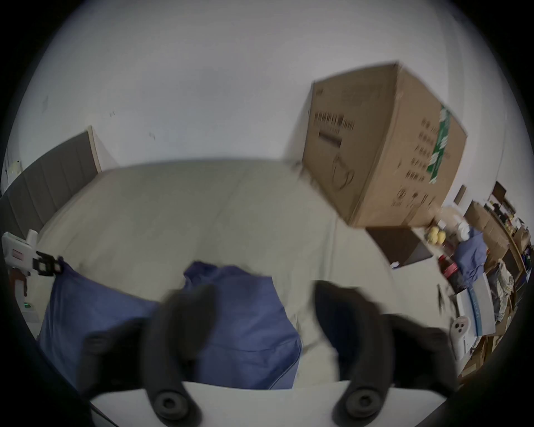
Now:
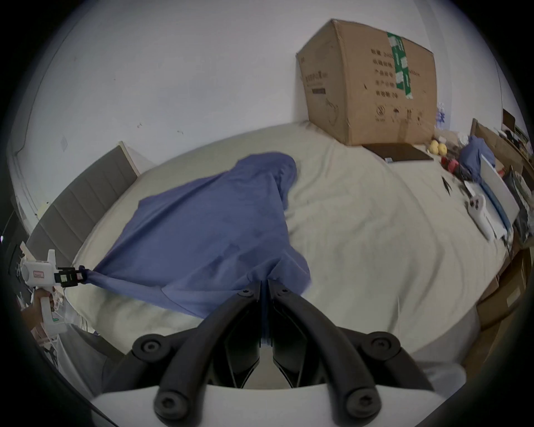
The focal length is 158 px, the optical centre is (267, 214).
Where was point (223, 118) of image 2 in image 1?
[204, 132]
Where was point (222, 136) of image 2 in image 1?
[197, 154]
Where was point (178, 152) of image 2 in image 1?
[144, 158]
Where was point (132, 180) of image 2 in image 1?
[91, 176]
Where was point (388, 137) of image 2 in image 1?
[394, 221]
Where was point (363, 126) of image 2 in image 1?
[376, 208]
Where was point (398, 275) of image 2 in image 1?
out of view
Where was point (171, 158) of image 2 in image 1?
[135, 163]
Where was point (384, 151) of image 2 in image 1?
[389, 244]
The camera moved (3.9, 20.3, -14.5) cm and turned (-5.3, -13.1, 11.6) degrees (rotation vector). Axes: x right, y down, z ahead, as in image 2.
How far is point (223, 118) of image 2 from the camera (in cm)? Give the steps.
In image 1: (204, 132)
Lens distortion: too large to triangulate
Estimated depth ≈ 94.0 cm
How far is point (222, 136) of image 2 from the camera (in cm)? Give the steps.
In image 1: (197, 154)
Lens distortion: too large to triangulate
Estimated depth ≈ 102.8 cm
